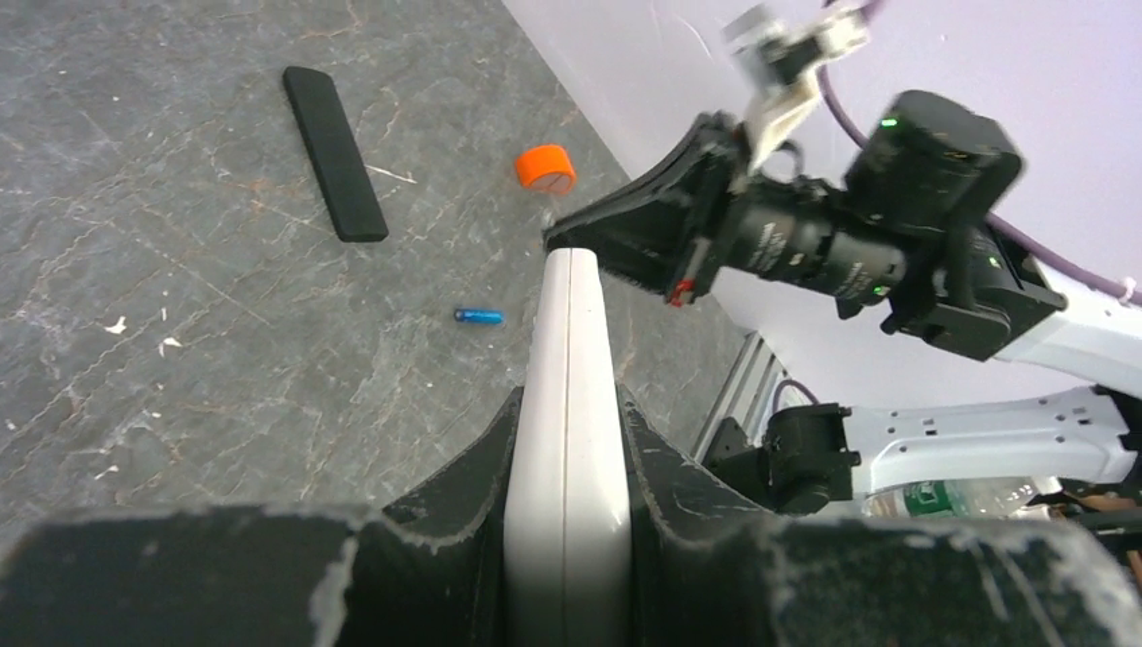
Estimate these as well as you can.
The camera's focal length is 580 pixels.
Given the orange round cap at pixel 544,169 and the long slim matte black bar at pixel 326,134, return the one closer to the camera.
the long slim matte black bar
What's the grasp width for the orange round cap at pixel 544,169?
2.3 inches
